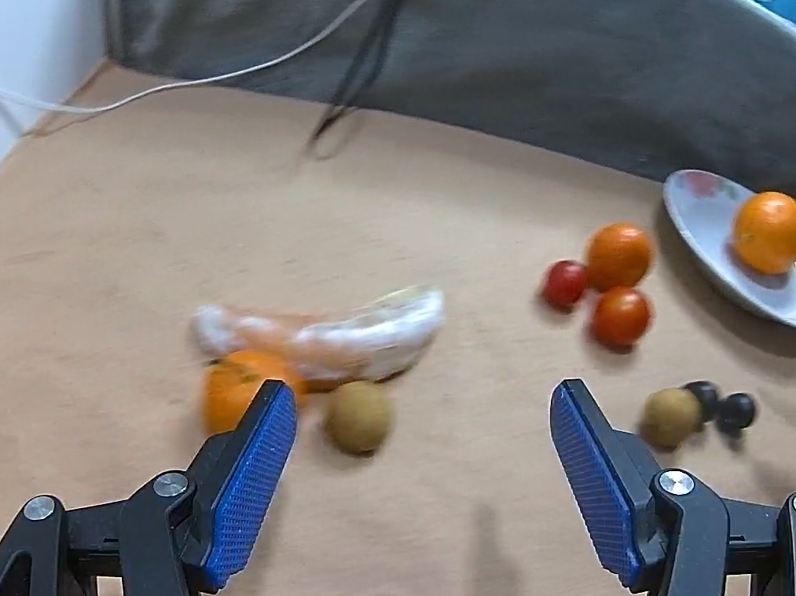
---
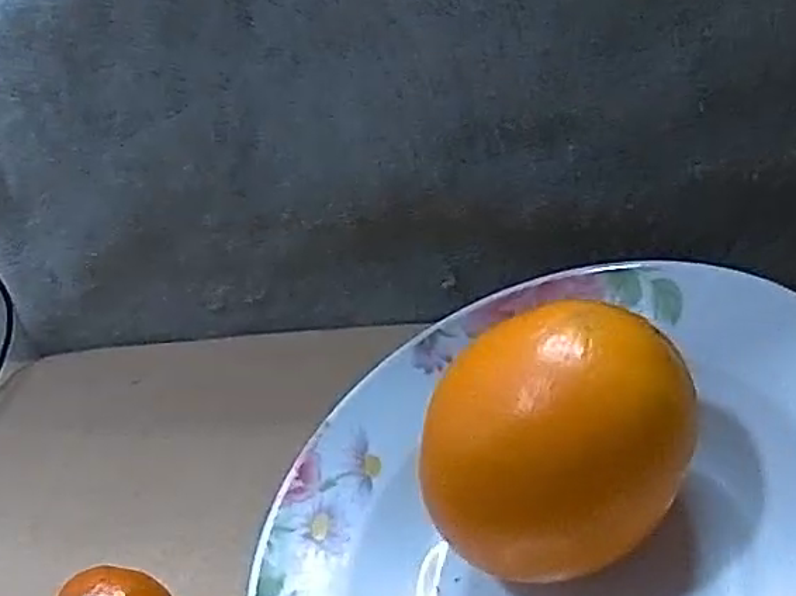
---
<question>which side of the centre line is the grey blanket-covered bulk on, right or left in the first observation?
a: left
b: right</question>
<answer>b</answer>
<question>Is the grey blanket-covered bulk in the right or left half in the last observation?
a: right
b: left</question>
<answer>a</answer>
